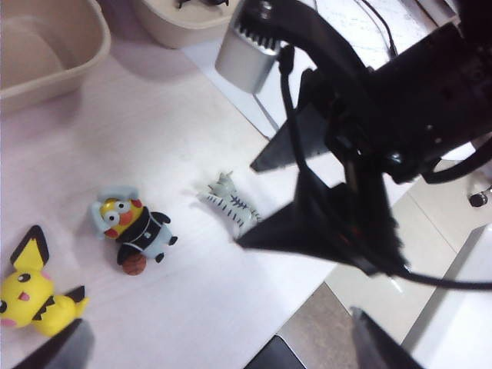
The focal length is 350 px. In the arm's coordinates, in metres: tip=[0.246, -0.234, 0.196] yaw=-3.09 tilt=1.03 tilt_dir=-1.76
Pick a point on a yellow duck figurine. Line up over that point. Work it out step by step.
Yellow duck figurine: pixel (134, 231)
Going straight down, the gripper lands at: (144, 348)
Error right in the image ≈ -0.020 m
Error up in the image ≈ 0.069 m
Image right, in the arm's axes = (cos(yaw), sin(yaw)) = (cos(-3.09), sin(-3.09)) = (-0.999, -0.052)
Image up, in the arm's axes = (-sin(yaw), cos(yaw)) = (0.052, -0.999)
Move = error right · image right + error up · image up = -0.020 · (-0.999, -0.052) + 0.069 · (0.052, -0.999) = (0.024, -0.068) m
Target = tip + move = (0.246, -0.234) + (0.024, -0.068) = (0.270, -0.302) m
Length of the move = √(0.024² + (-0.068)²) = 0.072 m
Lined up before the move (within 0.02 m)? 0.072 ≥ 0.02, so no
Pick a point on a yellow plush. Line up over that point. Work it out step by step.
Yellow plush: pixel (31, 288)
Going straight down, the gripper lands at: (144, 348)
Error right in the image ≈ -0.071 m
Error up in the image ≈ 0.028 m
Image right, in the arm's axes = (cos(yaw), sin(yaw)) = (cos(-3.09), sin(-3.09)) = (-0.999, -0.052)
Image up, in the arm's axes = (-sin(yaw), cos(yaw)) = (0.052, -0.999)
Move = error right · image right + error up · image up = -0.071 · (-0.999, -0.052) + 0.028 · (0.052, -0.999) = (0.072, -0.024) m
Target = tip + move = (0.246, -0.234) + (0.072, -0.024) = (0.318, -0.258) m
Length of the move = √(0.072² + (-0.024)²) = 0.076 m
Lined up before the move (within 0.02 m)? 0.076 ≥ 0.02, so no
